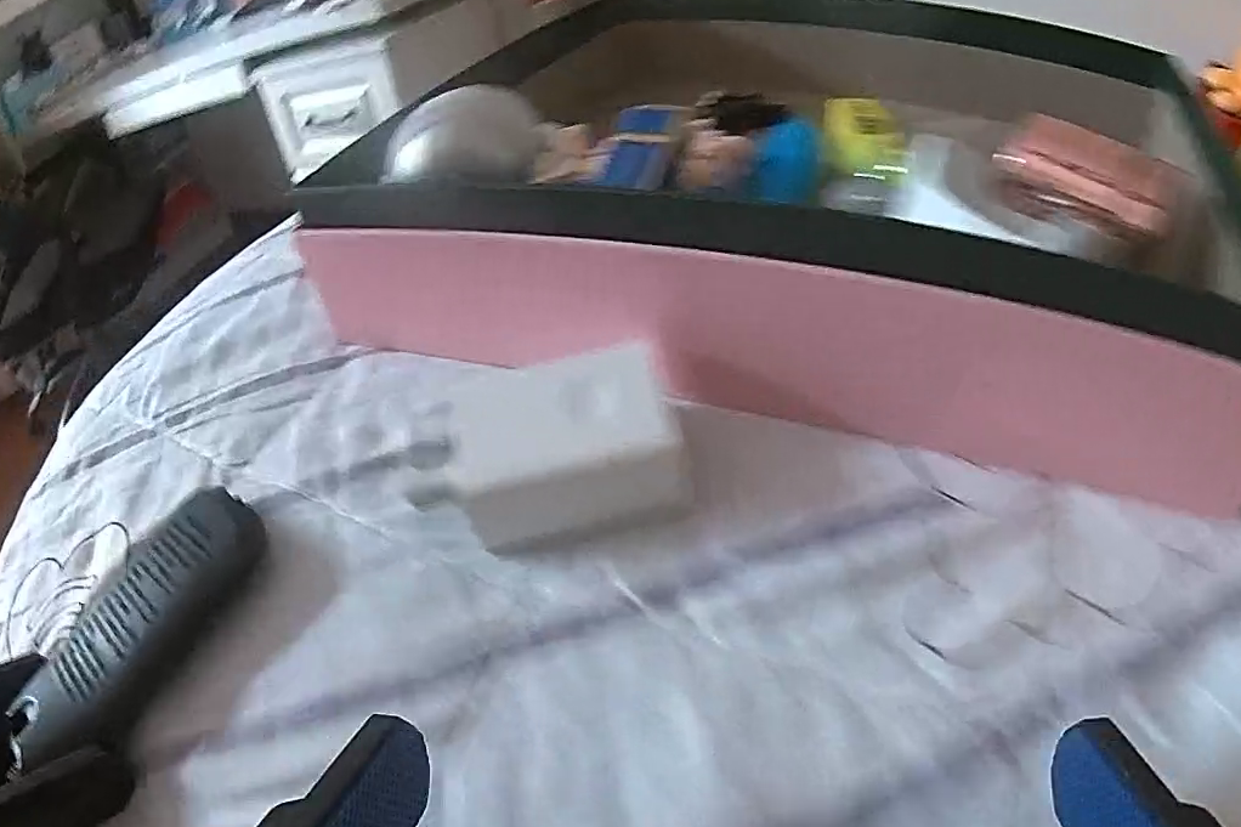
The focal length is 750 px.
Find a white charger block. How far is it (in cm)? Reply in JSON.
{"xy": [570, 445], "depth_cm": 15.6}
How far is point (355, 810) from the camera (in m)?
0.08
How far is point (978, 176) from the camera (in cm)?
16.9
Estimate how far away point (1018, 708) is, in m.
0.13
